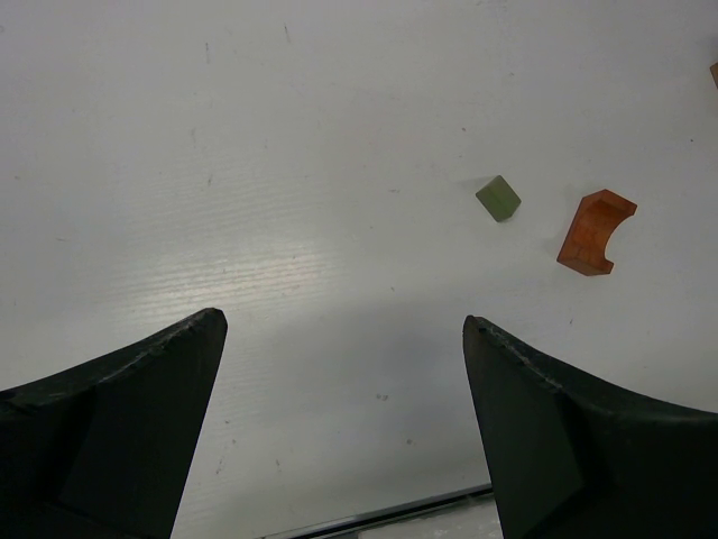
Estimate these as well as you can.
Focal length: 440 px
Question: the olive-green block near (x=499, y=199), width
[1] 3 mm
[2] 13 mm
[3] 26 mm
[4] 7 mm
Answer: [3]

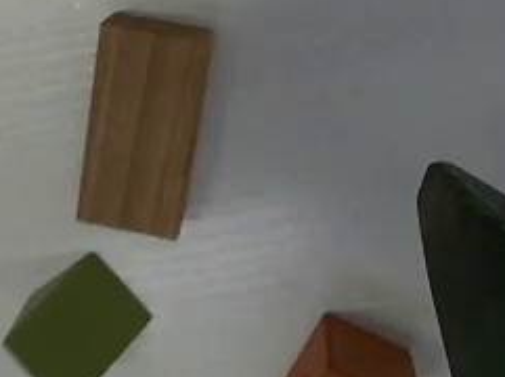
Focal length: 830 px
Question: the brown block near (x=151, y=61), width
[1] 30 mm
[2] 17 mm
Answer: [1]

